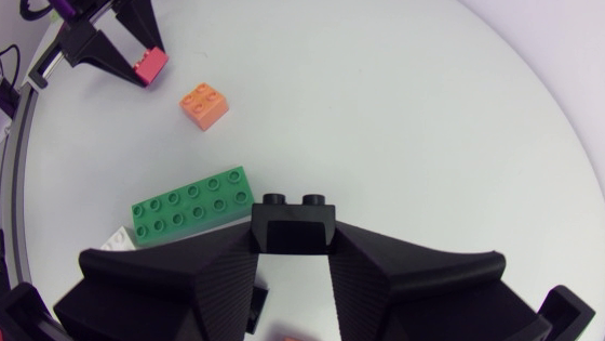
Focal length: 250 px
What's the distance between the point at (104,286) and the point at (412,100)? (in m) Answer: Close to 0.268 m.
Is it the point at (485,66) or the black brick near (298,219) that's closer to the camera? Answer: That's the black brick near (298,219).
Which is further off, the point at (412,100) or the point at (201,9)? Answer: The point at (201,9) is deeper.
